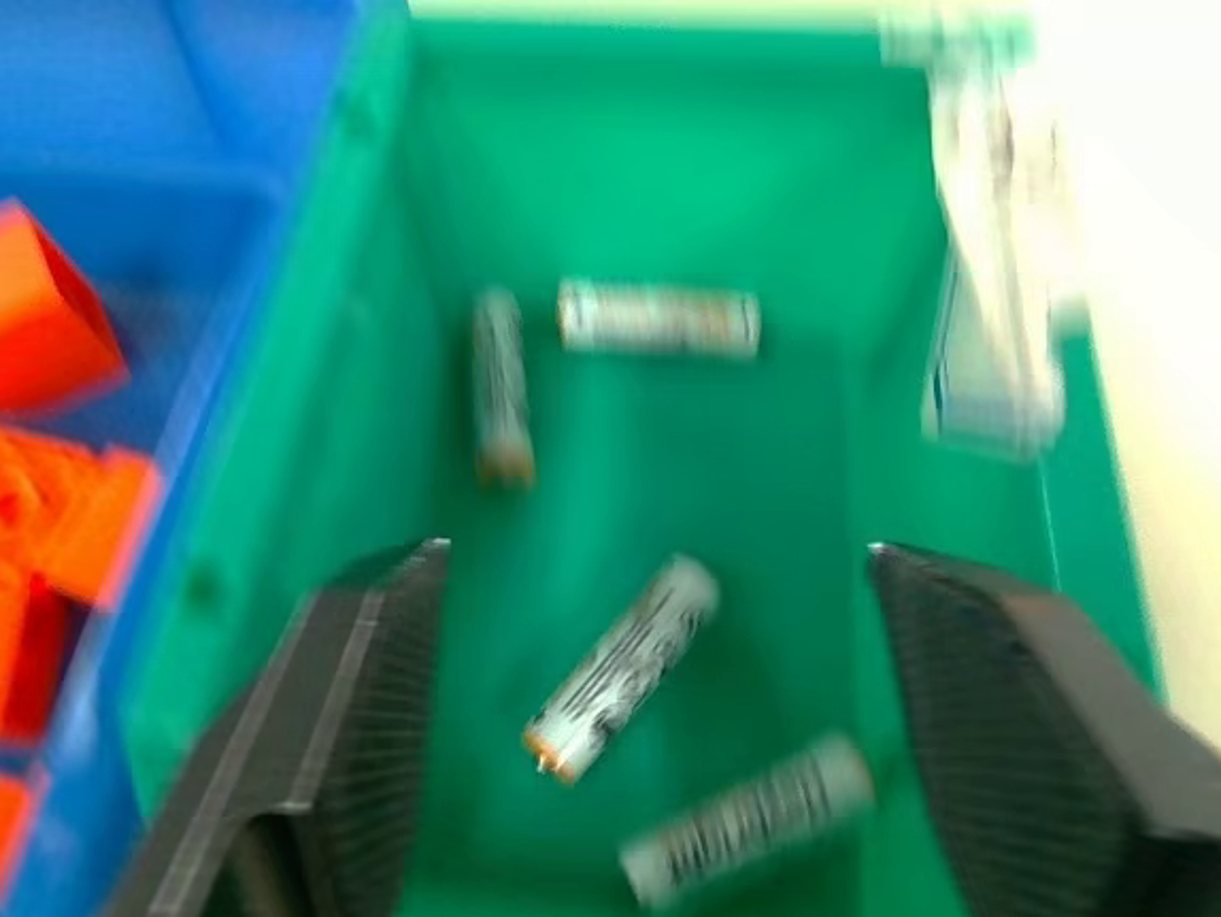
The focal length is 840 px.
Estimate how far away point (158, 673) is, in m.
0.12
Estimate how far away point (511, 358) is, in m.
0.23
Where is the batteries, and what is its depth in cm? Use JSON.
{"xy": [622, 662], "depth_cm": 19.5}
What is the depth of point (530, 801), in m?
0.19
